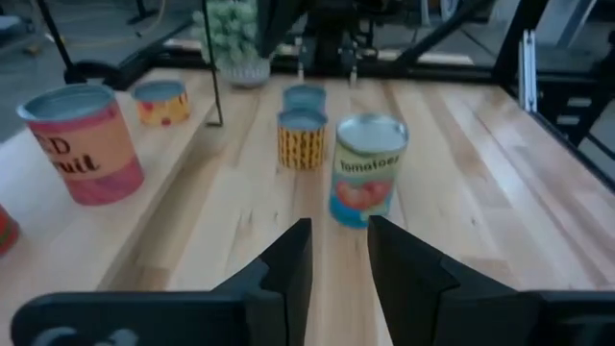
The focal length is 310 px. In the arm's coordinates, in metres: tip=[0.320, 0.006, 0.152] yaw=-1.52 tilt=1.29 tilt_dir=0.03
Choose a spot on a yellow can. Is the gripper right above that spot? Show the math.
Yellow can: pixel (302, 137)
Spot straight below the gripper: below the picture
Offset right in the picture: about -0.014 m
Offset up in the picture: about 0.247 m
Picture right, in the arm's axes = (cos(yaw), sin(yaw)) = (cos(-1.52), sin(-1.52)) = (0.051, -0.999)
Picture up, in the arm's axes = (-sin(yaw), cos(yaw)) = (0.999, 0.051)
Move = offset right * picture right + offset up * picture up = -0.014 * (0.051, -0.999) + 0.247 * (0.999, 0.051) = (0.246, 0.027) m
Target = tip + move = (0.320, 0.006) + (0.246, 0.027) = (0.566, 0.033) m
Length of the move = sqrt(0.246^2 + 0.027^2) = 0.247 m
Lined up (within 0.02 m)? 0.247 >= 0.02, so no
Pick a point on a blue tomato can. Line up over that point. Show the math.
Blue tomato can: pixel (368, 168)
Spot straight below the gripper: below the picture
Offset right in the picture: about 0.046 m
Offset up in the picture: about 0.150 m
Picture right, in the arm's axes = (cos(yaw), sin(yaw)) = (cos(-1.52), sin(-1.52)) = (0.051, -0.999)
Picture up, in the arm's axes = (-sin(yaw), cos(yaw)) = (0.999, 0.051)
Move = offset right * picture right + offset up * picture up = 0.046 * (0.051, -0.999) + 0.150 * (0.999, 0.051) = (0.152, -0.038) m
Target = tip + move = (0.320, 0.006) + (0.152, -0.038) = (0.472, -0.032) m
Length of the move = sqrt(0.152^2 + (-0.038)^2) = 0.157 m
Lined up already (within 0.02 m)? 0.157 >= 0.02, so no
